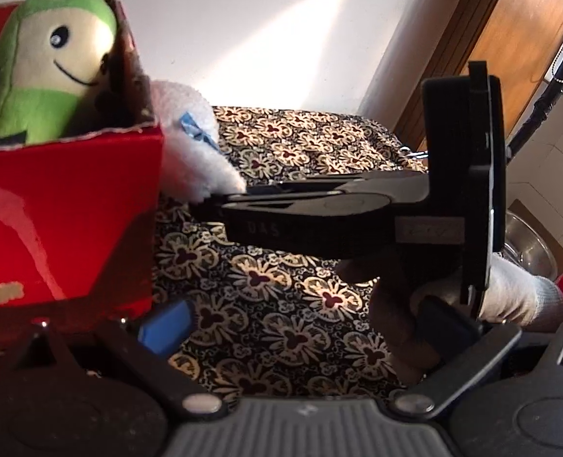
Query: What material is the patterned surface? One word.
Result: Fabric
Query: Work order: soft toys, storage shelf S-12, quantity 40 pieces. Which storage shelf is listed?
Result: Shelf S-12
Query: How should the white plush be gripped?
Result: Gently, around its soft body
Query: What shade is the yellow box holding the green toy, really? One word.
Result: Red
Query: i need the depth for the green plush at x=51, y=67
Result: ~0.132 m.
